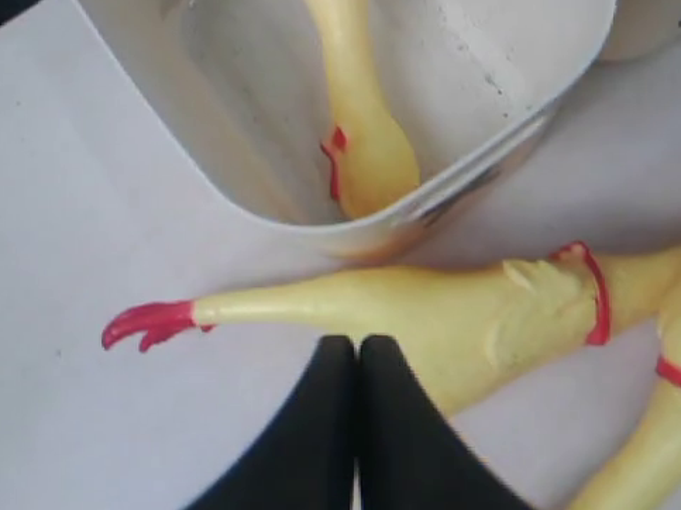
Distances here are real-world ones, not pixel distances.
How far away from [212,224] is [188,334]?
0.209 ft

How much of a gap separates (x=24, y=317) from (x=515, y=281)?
0.924ft

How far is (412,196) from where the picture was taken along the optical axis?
259mm

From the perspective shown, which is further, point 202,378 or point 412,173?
point 202,378

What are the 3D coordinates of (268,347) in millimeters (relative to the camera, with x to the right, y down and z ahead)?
(-40, 51, 389)

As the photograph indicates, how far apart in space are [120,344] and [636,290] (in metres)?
0.273

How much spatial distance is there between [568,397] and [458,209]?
0.373 ft

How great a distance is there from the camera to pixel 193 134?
0.928 ft

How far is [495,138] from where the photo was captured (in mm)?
252

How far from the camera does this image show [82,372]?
15.76 inches

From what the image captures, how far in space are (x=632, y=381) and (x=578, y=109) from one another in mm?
150

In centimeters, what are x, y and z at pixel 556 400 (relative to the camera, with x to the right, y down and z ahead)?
(11.1, 7.5, 36.4)

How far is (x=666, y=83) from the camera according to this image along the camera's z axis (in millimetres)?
385

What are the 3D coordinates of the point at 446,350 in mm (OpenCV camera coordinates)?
(45, 40, 297)

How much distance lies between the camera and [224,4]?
1.412ft

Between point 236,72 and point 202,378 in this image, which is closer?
point 202,378

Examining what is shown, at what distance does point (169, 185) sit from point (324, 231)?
19.5cm

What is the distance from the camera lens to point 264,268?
15.62 inches

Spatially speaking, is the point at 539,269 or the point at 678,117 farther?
the point at 678,117

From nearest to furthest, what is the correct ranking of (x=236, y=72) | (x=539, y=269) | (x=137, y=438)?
(x=539, y=269), (x=137, y=438), (x=236, y=72)

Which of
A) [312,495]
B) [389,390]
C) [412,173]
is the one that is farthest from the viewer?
[412,173]

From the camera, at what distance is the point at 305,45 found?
418 millimetres

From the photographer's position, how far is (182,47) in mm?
424
